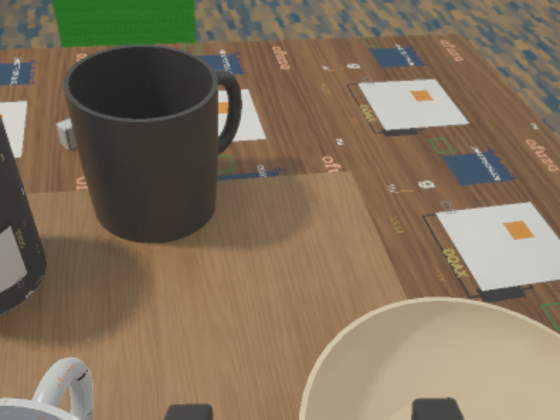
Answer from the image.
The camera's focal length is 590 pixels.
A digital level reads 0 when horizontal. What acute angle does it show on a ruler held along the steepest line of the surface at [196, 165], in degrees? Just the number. 89
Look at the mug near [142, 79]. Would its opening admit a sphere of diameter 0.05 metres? Yes
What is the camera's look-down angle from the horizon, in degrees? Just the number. 41
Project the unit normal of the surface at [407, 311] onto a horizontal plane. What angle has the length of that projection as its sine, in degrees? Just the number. 79
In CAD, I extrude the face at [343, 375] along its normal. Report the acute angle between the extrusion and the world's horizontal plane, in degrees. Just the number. 41
